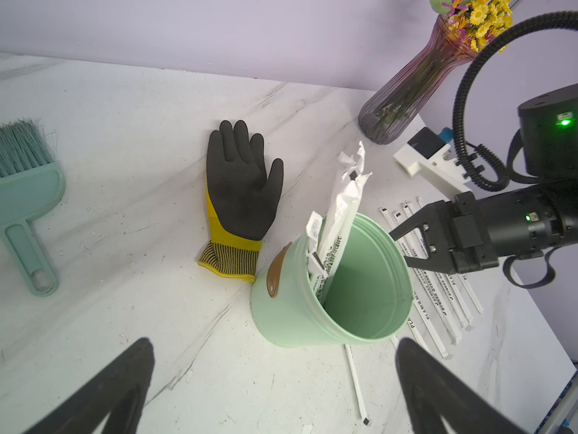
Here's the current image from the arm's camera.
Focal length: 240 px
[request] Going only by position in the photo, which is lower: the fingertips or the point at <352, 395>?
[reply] The point at <352, 395>
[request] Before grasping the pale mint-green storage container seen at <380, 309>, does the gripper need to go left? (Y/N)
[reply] N
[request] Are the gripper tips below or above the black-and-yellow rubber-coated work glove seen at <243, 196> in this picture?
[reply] Below
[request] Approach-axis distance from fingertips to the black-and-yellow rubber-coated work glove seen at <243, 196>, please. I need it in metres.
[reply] 0.263m
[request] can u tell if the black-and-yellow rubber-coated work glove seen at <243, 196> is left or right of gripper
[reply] Left
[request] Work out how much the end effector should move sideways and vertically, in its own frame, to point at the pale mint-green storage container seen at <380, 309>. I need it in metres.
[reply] 0.096m right and 0.089m down
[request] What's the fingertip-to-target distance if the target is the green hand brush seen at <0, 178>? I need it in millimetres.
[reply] 350mm
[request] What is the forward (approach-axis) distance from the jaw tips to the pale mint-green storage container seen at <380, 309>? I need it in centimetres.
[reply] 10.2cm
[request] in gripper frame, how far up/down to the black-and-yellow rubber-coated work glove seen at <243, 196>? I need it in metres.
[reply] 0.050m down
